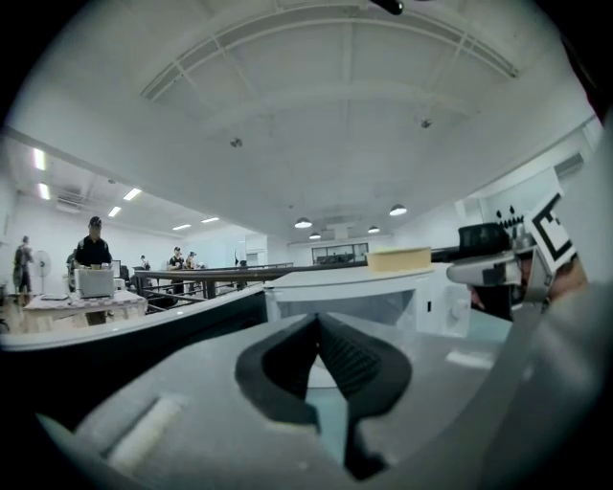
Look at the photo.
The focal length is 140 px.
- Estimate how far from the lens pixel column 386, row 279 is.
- Around 10.4 in
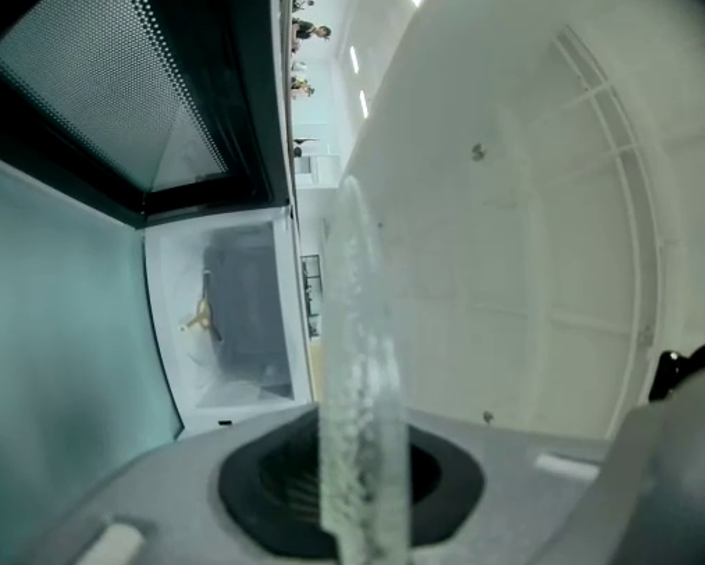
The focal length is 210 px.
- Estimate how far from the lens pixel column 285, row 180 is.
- Around 9.1 in
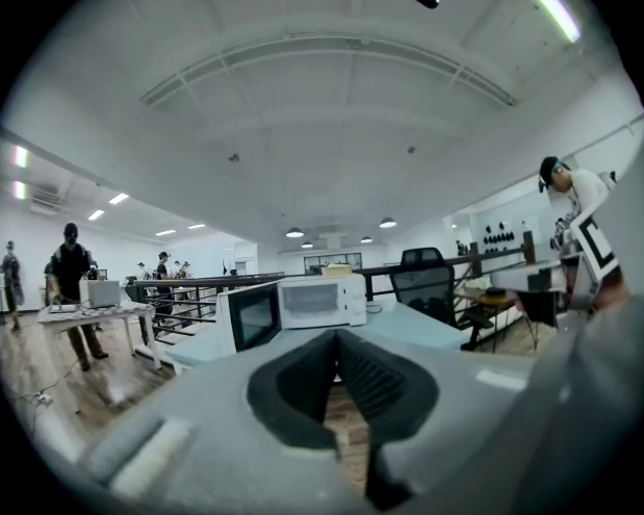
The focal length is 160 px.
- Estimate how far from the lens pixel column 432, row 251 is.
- Around 45.1 in
